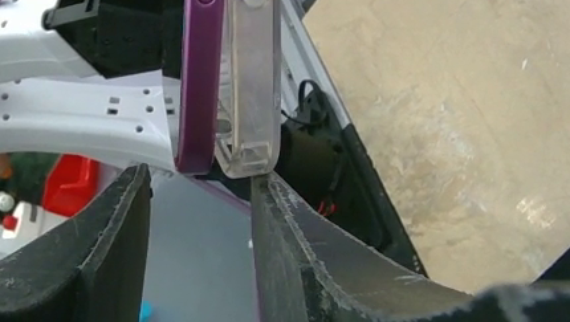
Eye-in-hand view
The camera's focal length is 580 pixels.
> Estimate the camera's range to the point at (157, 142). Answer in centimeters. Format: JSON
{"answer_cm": 43.1}
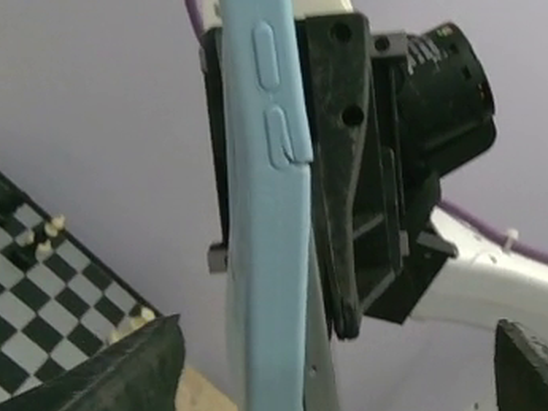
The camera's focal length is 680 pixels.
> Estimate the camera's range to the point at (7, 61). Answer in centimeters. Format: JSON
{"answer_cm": 82.3}
